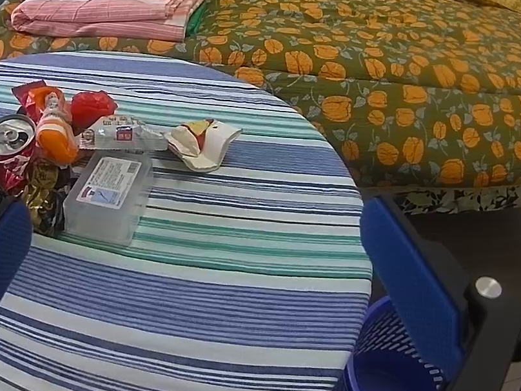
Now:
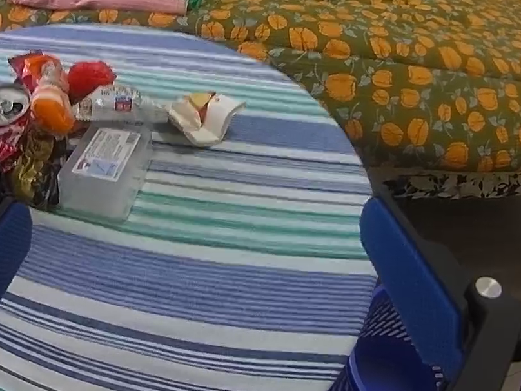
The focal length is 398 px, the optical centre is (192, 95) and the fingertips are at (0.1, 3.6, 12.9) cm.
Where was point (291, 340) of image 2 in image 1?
[288, 356]
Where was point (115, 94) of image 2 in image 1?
[116, 124]
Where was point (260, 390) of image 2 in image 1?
out of view
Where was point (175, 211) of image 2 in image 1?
[176, 235]
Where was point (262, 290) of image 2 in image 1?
[260, 309]
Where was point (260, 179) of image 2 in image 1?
[257, 203]
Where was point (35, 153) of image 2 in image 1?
[41, 182]
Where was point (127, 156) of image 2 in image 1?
[129, 184]
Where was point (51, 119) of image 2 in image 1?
[55, 150]
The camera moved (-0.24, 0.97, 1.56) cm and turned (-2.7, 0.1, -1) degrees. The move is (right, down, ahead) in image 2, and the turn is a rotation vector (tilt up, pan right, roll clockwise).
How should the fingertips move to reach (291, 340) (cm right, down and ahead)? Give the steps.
In image 1: (288, 356)
Lens distortion: too large to triangulate
Depth ≈ 21.7 cm
Right of the camera ≈ 6.4 cm
Down from the camera ≈ 16.0 cm
From the fingertips = (right, down, depth) - fingertips = (6.4, 16.0, 21.7) - (0.1, 3.6, 12.9) = (6.3, 12.4, 8.8) cm
Would closing now pinch that exact spot? no
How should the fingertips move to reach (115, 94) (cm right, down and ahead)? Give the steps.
In image 1: (116, 124)
Lens distortion: small
Corrected for the turn = (116, 124) rotated by (2.7, -0.1, 1) degrees = (115, 104)
Shift in y = 104 - 94 = 10 px
Pixels from centre = 104 - 95 = 9 px
Depth = (focal length · move down - pixels from centre · move ahead) / shift = (398 · 0.97 - 9 · 1.56) / 10 = (386.06 - 14.04) / 10 = 372.02 / 10 = 37.2 cm
Right of the camera ≈ -7.4 cm
Down from the camera ≈ -0.1 cm
From the fingertips = (right, down, depth) - fingertips = (-7.4, -0.1, 37.2) - (0.1, 3.6, 12.9) = (-7.5, -3.7, 24.3) cm
Would closing now pinch that exact spot? no
